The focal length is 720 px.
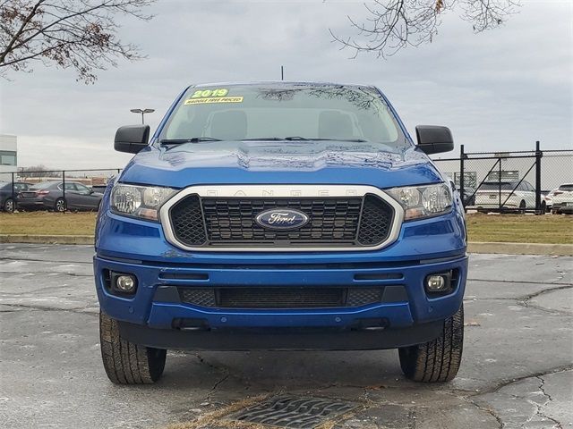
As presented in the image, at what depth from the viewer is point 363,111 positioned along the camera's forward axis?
5.00 m

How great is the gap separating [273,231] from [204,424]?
3.09ft

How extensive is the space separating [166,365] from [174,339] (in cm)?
107

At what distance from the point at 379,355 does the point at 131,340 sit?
6.09ft

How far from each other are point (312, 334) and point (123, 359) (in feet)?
3.68

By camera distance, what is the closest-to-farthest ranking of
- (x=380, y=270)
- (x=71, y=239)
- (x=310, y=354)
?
(x=380, y=270), (x=310, y=354), (x=71, y=239)

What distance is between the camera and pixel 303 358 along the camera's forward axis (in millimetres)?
4676

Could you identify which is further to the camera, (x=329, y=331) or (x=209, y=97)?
(x=209, y=97)

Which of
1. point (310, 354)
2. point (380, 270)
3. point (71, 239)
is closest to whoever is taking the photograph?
point (380, 270)

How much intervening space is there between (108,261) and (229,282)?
0.65 m

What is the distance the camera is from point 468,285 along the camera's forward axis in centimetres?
802

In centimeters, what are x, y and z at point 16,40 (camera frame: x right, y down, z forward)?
(-588, -379, 1568)

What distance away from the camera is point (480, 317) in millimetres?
6117

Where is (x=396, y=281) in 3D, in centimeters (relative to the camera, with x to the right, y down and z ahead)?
(50, 31, 330)

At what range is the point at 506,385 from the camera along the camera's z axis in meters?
4.00

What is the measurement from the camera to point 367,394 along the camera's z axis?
3.82 meters

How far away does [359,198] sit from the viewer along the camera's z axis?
11.0 ft

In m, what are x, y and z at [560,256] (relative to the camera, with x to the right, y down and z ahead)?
(4.17, 0.63, 10.94)

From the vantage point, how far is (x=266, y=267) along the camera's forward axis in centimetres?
326

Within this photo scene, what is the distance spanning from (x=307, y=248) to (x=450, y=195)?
2.82 feet

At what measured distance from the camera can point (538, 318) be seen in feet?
19.8

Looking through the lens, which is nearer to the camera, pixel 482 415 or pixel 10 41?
pixel 482 415

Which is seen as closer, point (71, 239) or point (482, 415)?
point (482, 415)
